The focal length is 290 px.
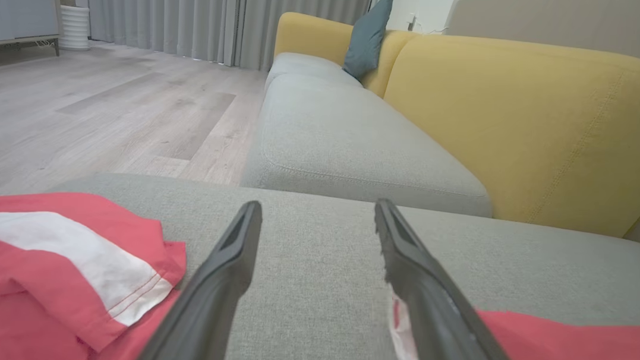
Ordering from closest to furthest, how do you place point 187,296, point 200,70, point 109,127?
point 187,296 < point 109,127 < point 200,70

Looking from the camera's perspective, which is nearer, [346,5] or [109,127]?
[109,127]

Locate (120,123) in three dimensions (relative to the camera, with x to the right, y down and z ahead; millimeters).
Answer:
(-959, -273, 1371)

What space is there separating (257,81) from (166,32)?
4.301 ft

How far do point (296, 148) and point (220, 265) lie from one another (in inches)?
21.30

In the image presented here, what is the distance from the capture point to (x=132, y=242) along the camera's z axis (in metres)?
0.216

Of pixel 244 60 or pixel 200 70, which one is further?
pixel 244 60

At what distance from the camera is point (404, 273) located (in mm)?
78

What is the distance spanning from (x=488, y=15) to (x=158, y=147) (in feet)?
5.249

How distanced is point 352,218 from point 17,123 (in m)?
1.555

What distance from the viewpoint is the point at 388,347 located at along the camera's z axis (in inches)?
8.43

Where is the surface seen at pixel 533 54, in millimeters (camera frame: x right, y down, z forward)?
(528, -309, 709)

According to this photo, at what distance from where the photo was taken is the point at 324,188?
57.0 cm

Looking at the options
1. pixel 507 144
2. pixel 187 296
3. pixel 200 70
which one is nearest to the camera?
pixel 187 296

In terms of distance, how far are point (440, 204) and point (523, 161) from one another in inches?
8.81

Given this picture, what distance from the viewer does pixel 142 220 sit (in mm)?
249

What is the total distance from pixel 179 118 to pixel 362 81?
1133mm

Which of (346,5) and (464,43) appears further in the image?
(346,5)

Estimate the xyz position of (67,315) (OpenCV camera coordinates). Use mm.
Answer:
(-142, 76, 155)

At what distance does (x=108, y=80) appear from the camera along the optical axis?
75.65 inches

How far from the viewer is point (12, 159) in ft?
3.065

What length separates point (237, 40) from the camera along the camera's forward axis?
331.1 centimetres

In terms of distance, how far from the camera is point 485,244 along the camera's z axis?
1.231 feet
